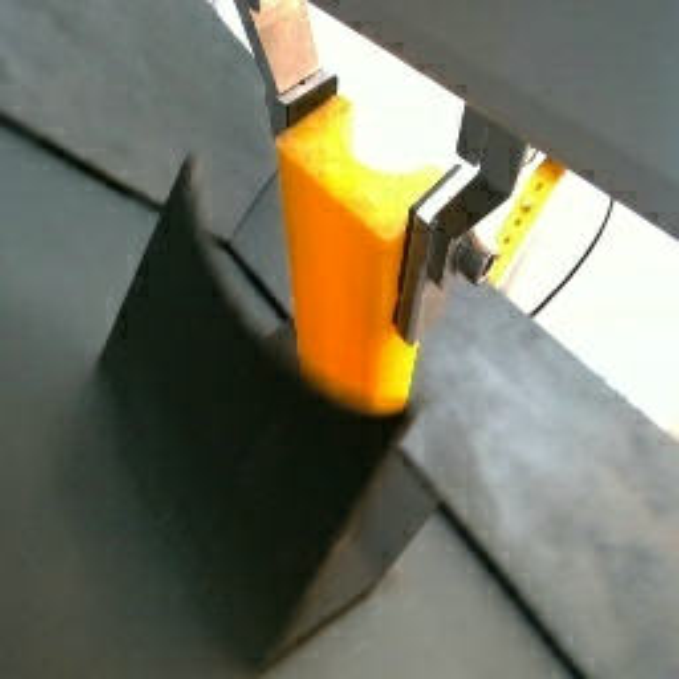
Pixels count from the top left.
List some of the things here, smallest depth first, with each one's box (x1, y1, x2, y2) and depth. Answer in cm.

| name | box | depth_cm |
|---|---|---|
| black curved stand | [101, 162, 438, 663] | 12.0 |
| yellow perforated strip | [488, 159, 565, 286] | 50.7 |

